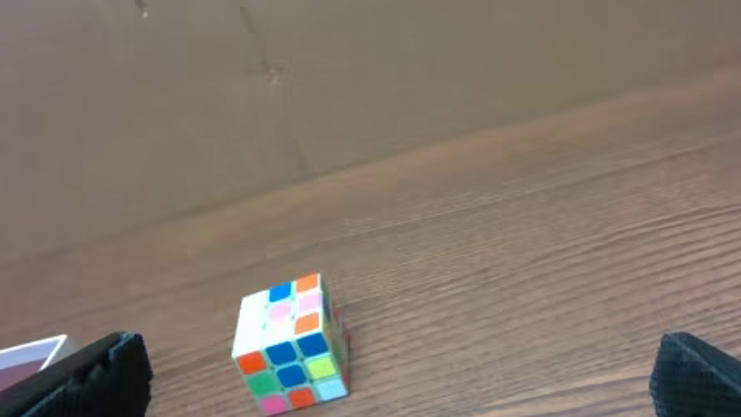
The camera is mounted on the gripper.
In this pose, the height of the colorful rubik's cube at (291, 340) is 5.7 cm.
